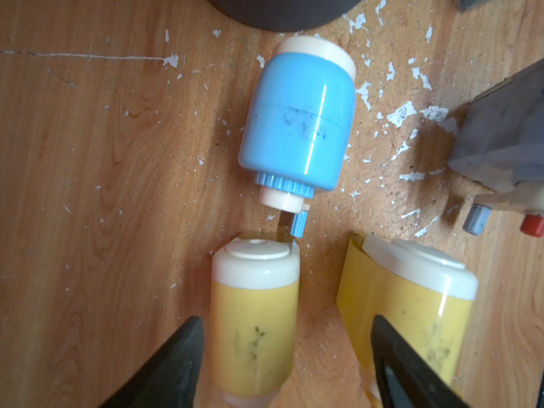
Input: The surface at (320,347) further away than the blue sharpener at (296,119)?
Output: yes
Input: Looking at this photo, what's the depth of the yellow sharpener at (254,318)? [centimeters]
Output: 12.0 centimeters
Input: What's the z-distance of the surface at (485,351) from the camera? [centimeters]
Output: 17.4 centimeters
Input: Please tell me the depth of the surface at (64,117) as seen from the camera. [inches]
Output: 8.2 inches
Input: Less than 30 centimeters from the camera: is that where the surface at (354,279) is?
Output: yes
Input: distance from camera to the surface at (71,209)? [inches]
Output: 8.2 inches
